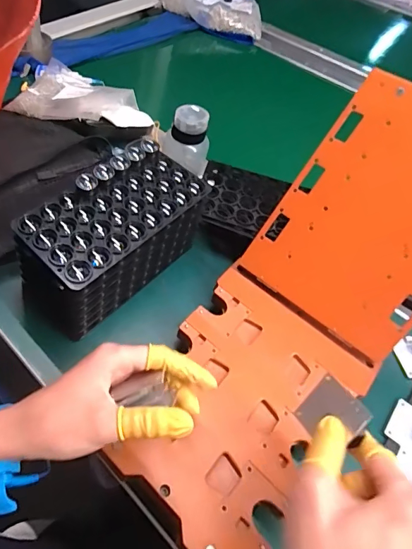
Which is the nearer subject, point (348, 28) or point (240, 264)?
point (240, 264)

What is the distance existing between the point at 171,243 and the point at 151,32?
0.62 metres

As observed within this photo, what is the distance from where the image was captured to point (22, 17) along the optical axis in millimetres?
457

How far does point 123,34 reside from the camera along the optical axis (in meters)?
0.79

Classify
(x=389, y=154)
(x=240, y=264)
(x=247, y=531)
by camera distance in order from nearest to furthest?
(x=247, y=531) < (x=389, y=154) < (x=240, y=264)

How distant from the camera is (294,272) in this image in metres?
0.45

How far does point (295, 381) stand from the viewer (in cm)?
42.3

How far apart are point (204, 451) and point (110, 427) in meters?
0.11

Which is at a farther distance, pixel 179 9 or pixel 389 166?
pixel 179 9

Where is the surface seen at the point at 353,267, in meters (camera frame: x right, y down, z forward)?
(0.136, -0.015, 0.431)

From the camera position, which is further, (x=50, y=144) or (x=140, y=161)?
(x=50, y=144)

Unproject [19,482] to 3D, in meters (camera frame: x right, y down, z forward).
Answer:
(-0.143, 0.152, 0.306)

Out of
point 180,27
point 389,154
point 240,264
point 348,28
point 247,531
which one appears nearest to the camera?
point 247,531

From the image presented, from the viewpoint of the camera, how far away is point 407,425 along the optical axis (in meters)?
0.45

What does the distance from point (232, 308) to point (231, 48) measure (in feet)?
2.29

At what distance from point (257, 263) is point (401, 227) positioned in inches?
5.37

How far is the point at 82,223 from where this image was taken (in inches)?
14.56

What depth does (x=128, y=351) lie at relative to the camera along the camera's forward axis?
315mm

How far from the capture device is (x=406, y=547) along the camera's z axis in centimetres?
25.2

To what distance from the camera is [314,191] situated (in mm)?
430

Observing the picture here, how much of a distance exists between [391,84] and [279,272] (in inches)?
8.21

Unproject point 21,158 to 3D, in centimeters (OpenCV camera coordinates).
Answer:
(-24.8, -15.8, 48.3)

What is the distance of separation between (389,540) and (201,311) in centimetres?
22.9
